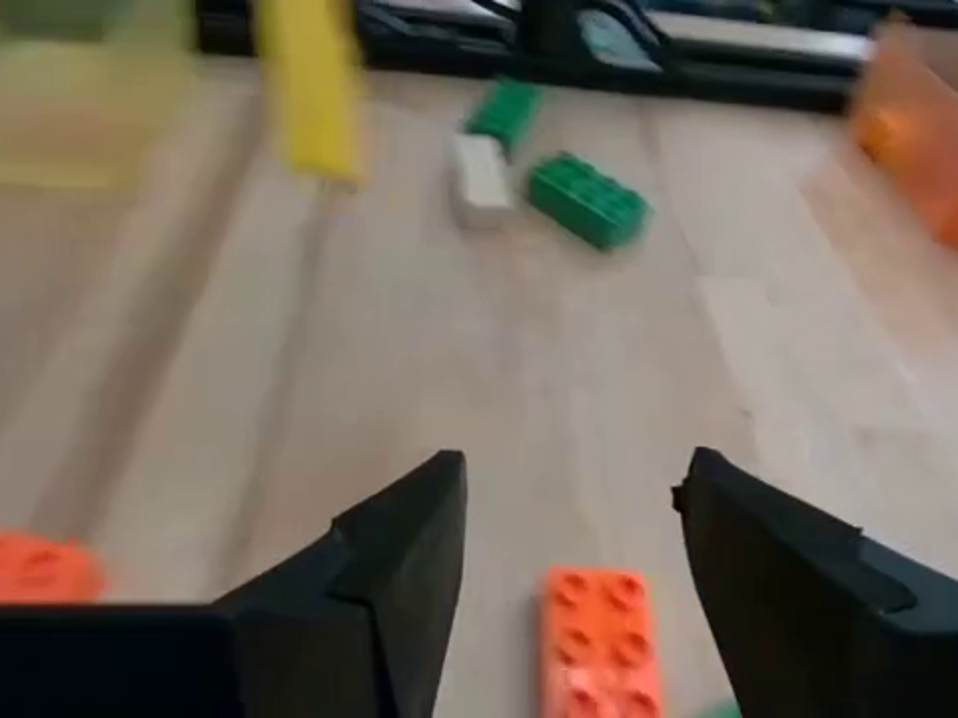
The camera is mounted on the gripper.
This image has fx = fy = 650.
the orange block L/R of the jaws ... Right.
approach-axis distance from the fingertips to the orange block ... 46 mm.
the orange block vertical alignment error from the tool axis, hand camera ... 81 mm down.
